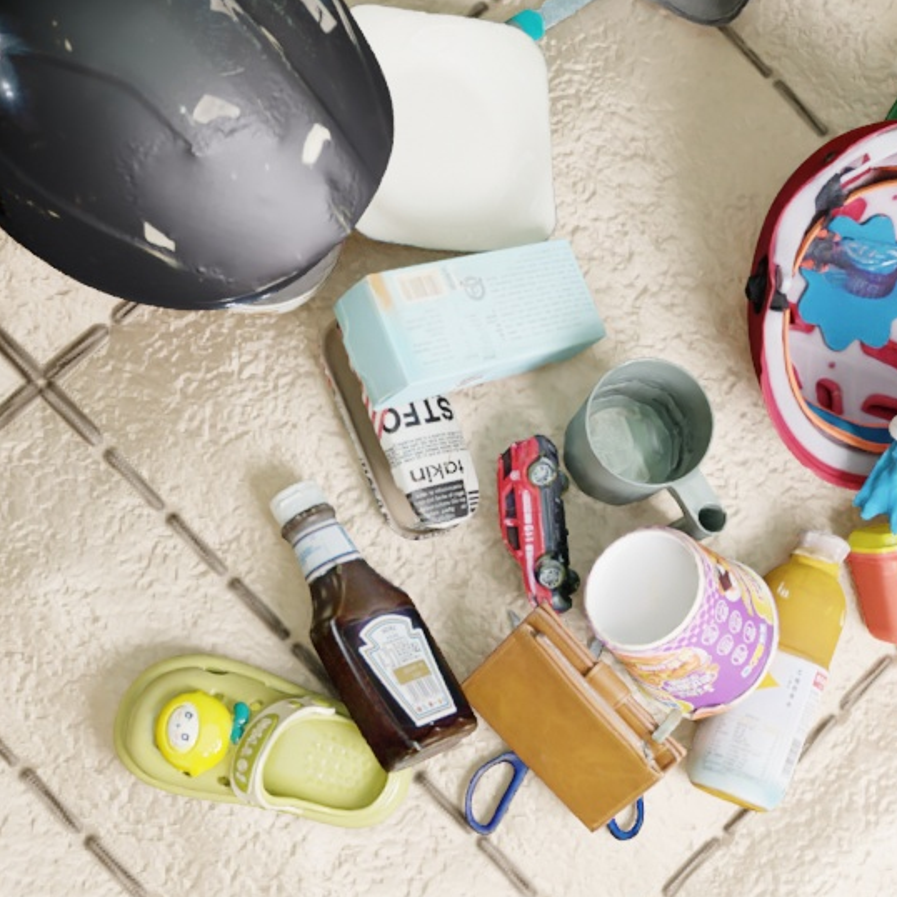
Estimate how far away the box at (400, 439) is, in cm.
101.9
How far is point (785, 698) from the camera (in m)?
0.984
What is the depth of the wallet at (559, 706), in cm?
96.2
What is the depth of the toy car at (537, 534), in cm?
101.6
